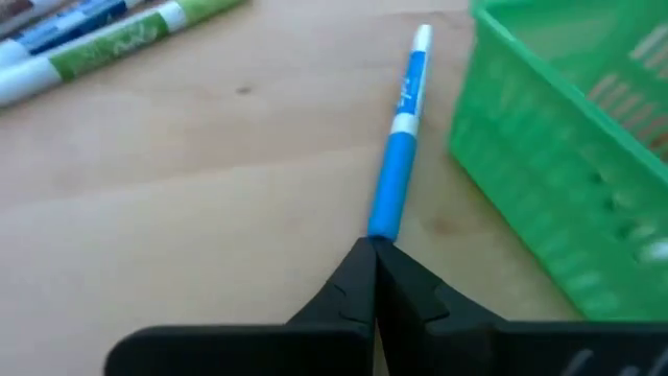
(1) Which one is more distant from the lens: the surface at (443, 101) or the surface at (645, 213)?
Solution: The more distant is the surface at (443, 101).
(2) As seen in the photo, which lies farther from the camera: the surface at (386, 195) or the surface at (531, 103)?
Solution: The surface at (386, 195) is deeper.
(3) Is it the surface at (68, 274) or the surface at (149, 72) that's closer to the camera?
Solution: The surface at (68, 274), I think.
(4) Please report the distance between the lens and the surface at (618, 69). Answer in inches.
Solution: 6 inches, roughly.
